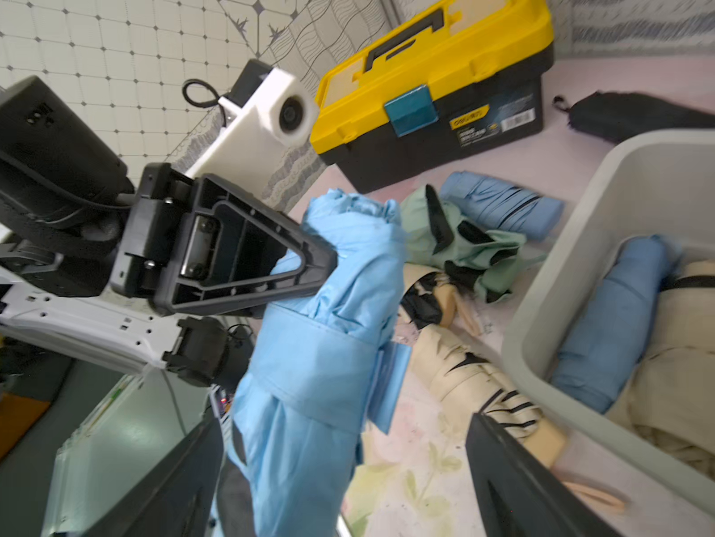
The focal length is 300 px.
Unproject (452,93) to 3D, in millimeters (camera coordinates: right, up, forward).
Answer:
(130, 226, 419)

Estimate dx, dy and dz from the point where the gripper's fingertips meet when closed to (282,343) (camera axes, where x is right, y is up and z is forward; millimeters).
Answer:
(-26, 21, 26)

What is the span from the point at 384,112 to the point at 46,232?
16.20 inches

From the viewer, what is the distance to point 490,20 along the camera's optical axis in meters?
0.365

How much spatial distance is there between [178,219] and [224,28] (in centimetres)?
60.4

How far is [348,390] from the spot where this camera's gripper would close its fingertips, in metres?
0.018

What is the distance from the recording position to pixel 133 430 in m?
0.618

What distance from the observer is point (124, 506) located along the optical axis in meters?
0.059

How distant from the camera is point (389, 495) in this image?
340 mm

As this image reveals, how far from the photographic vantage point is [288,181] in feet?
2.490

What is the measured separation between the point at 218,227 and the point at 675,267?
0.375 m

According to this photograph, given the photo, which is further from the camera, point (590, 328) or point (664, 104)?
point (664, 104)

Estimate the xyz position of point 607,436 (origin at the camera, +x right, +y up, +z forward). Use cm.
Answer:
(13.4, -8.4, 17.0)

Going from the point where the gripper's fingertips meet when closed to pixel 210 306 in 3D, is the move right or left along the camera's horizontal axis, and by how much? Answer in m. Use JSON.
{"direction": "left", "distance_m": 0.063}

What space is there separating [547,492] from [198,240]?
149 millimetres

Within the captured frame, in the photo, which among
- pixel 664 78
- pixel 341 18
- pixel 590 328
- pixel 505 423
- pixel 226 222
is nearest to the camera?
pixel 226 222

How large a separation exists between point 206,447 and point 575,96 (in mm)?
617

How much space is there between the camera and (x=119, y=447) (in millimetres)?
612

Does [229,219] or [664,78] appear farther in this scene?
[664,78]

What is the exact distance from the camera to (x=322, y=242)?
0.132 m

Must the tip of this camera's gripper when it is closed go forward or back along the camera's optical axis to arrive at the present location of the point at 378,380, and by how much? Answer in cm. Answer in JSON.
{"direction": "forward", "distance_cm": 2.5}

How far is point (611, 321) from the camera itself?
25.6 cm

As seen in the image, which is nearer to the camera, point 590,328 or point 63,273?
point 63,273

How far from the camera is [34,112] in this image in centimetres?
14.1

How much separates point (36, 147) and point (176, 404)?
0.580 metres

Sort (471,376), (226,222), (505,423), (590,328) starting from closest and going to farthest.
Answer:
(226,222) → (590,328) → (505,423) → (471,376)

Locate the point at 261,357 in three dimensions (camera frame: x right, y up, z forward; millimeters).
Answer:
(-41, -35, 125)
